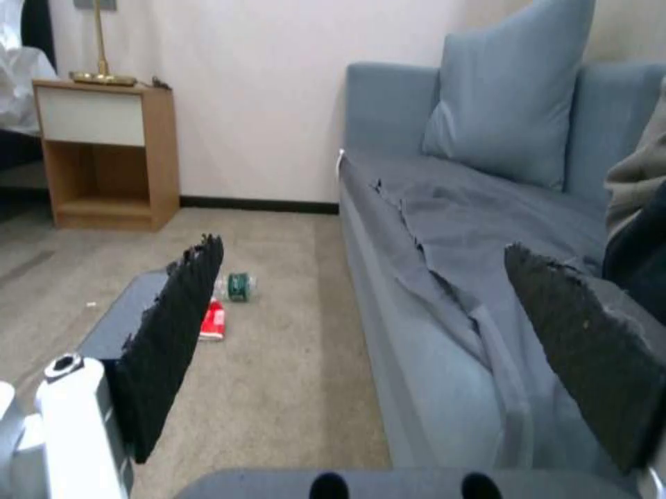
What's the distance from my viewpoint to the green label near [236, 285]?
1036 millimeters
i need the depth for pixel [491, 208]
760 millimeters
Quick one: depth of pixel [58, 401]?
61 millimeters
